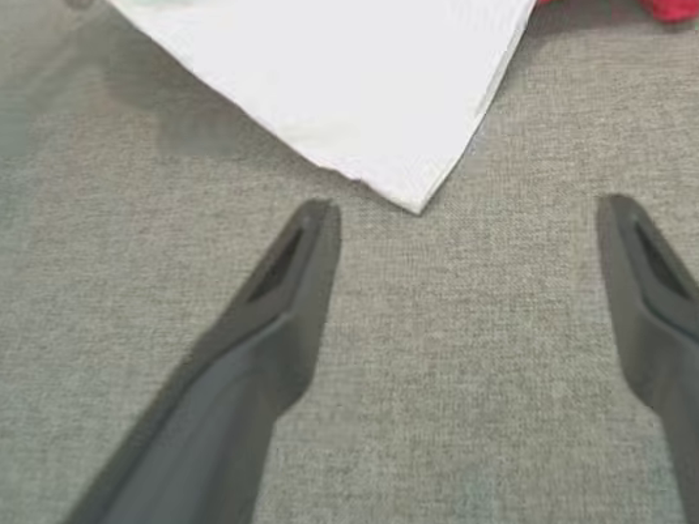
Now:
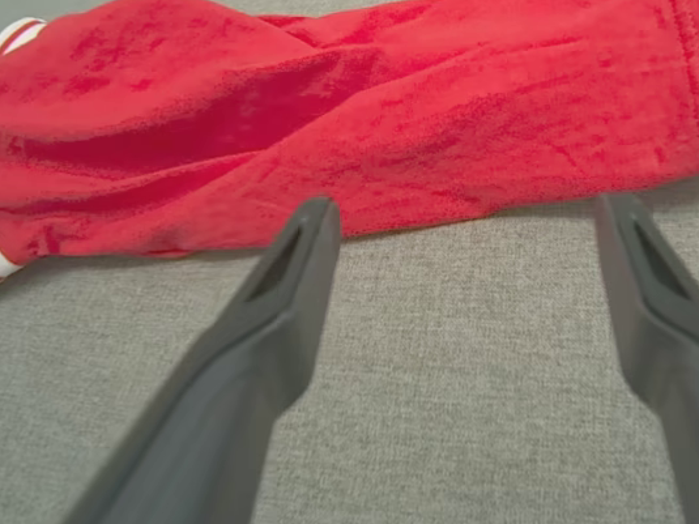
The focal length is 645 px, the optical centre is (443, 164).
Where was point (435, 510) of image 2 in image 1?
[332, 436]
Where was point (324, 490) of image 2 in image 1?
hidden
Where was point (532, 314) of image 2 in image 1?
[429, 229]
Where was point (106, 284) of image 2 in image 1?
out of view
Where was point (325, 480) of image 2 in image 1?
hidden
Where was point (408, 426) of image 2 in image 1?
hidden
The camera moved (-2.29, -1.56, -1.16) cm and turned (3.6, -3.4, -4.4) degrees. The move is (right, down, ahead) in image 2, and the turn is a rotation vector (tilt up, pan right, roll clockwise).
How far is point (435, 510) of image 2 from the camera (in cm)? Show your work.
In image 1: (332, 436)
Lens distortion: small
Corrected for the turn = (332, 436) rotated by (-3.6, 3.4, 4.4) degrees = (346, 474)
Parallax in x = 346 - 435 = -89 px
Pixels from centre = 346 - 443 = -97 px
Depth = (focal length * move right - pixels from centre * move ahead) / parallax = (645 * (-2.29) - (-97) * (-1.16)) / (-89) = (-1477.05 - 112.52) / (-89) = -1589.57 / (-89) = 17.9 cm
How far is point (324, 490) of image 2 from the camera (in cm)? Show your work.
In image 1: hidden, so can't triangulate
Depth ~ 18.7 cm
